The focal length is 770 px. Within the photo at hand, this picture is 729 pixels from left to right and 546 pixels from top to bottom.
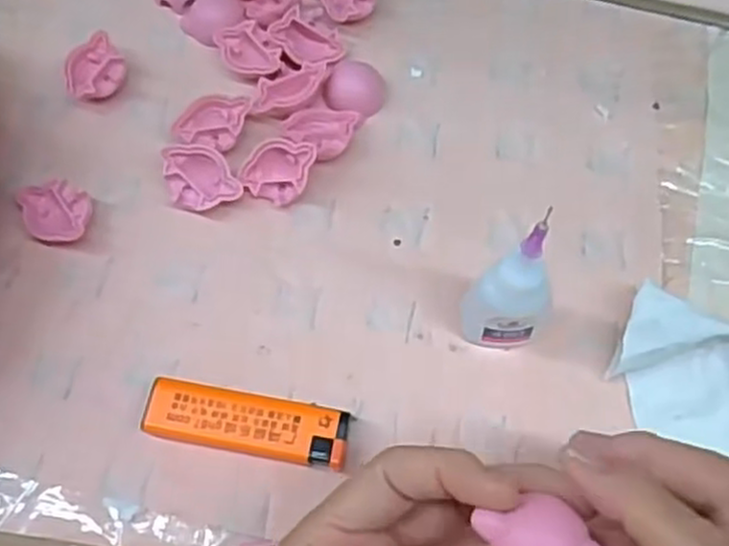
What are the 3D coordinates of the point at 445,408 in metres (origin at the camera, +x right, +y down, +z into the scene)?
(0.033, 0.055, 0.312)

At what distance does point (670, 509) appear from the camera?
0.206 metres

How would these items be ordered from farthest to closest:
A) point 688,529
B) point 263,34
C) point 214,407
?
point 263,34 > point 214,407 > point 688,529

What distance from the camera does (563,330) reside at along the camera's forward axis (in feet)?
1.074

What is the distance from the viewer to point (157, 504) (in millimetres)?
302

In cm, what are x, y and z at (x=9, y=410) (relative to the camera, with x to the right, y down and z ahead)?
(-14.8, 5.7, 31.8)

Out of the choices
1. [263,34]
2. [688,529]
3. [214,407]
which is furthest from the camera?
[263,34]

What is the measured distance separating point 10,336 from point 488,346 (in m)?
0.205

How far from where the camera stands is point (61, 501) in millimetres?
304

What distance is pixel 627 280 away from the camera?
33.5cm

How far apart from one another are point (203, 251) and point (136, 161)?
0.058 metres

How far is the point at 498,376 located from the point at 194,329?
13.0 cm

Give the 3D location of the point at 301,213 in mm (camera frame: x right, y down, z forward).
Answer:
(-29, -27, 351)

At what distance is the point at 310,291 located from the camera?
33.6cm

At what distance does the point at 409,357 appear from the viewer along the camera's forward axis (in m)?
0.321

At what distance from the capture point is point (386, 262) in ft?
1.114

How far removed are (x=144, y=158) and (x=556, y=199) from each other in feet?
0.633

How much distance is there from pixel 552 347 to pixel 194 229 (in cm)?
16.6

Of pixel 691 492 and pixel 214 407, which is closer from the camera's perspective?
pixel 691 492

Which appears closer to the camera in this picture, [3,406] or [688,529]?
[688,529]

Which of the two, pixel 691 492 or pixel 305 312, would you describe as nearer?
pixel 691 492

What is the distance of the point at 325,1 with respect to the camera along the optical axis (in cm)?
38.4

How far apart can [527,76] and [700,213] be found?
4.11 inches
